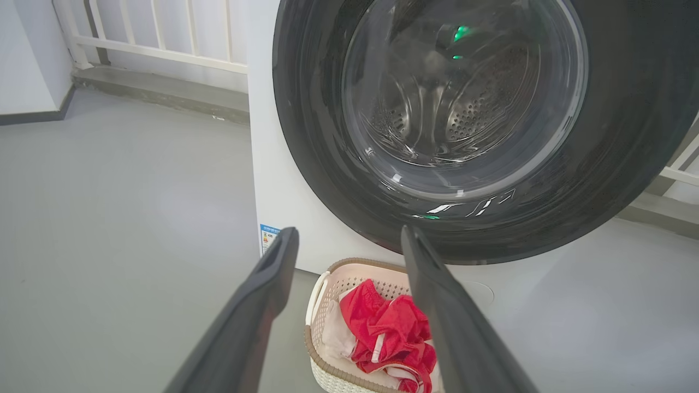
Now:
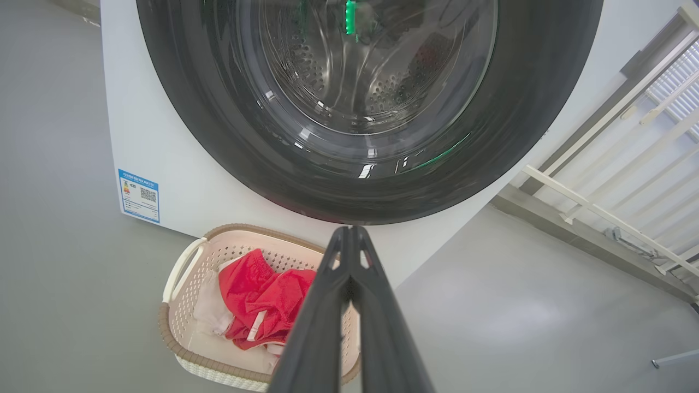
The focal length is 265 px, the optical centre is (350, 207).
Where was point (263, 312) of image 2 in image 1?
[382, 335]
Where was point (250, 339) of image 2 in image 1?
[374, 361]
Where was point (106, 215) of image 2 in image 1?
[249, 261]
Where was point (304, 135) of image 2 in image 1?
[396, 179]
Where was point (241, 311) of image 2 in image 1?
[363, 335]
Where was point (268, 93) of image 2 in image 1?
[368, 149]
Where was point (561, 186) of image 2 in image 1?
[697, 178]
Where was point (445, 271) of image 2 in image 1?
[564, 294]
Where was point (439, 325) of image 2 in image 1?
[566, 355]
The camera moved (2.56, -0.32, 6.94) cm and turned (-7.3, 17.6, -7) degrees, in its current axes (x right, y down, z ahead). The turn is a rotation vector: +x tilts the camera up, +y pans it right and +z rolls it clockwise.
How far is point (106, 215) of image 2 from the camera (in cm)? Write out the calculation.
In image 1: (249, 261)
Lens distortion: too large to triangulate
Depth by eye ≈ 52.9 cm
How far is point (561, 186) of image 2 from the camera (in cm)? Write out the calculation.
In image 1: (697, 178)
Lens distortion: too large to triangulate
Depth by eye ≈ 150.0 cm
